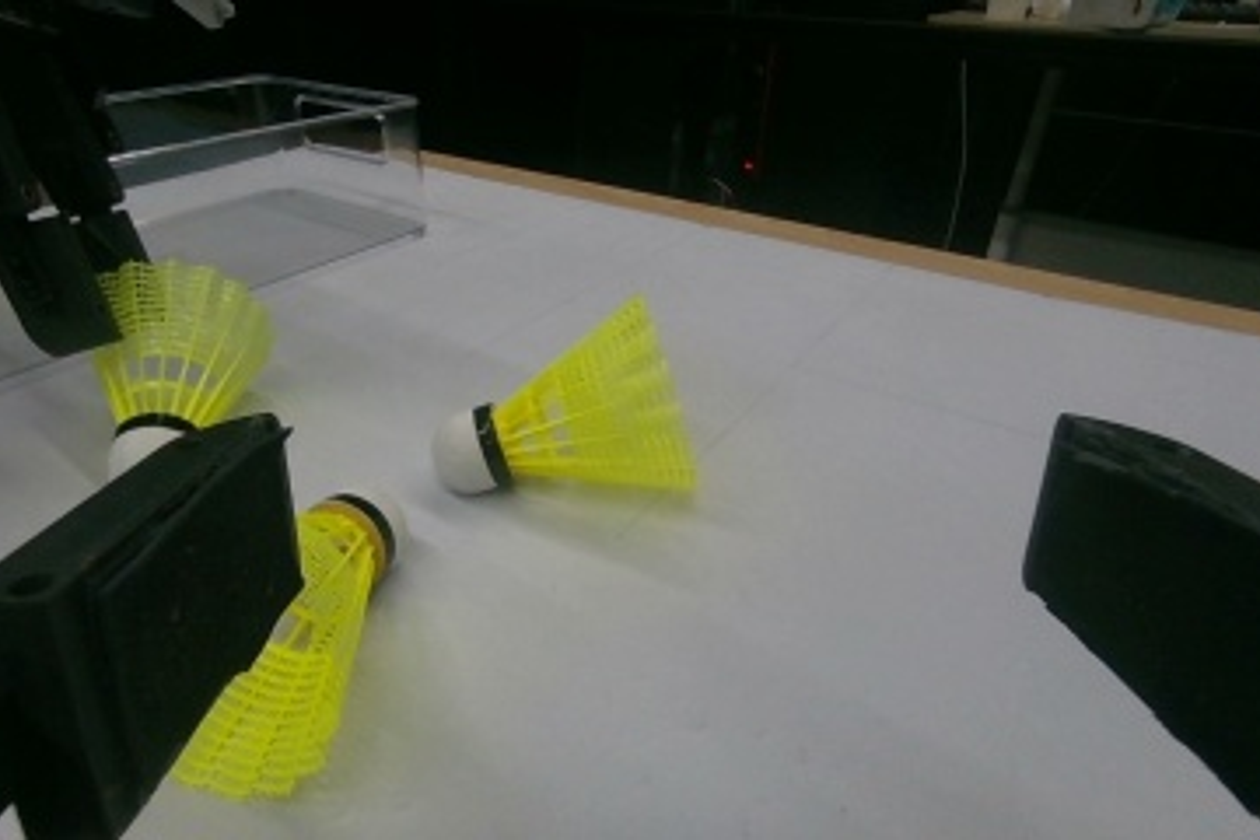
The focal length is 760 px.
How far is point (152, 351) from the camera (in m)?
0.25
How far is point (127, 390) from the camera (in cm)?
24.6
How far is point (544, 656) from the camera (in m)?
0.19
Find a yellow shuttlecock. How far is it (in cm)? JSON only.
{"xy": [267, 729], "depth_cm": 14.7}
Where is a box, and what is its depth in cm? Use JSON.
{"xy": [267, 166], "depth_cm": 36.8}
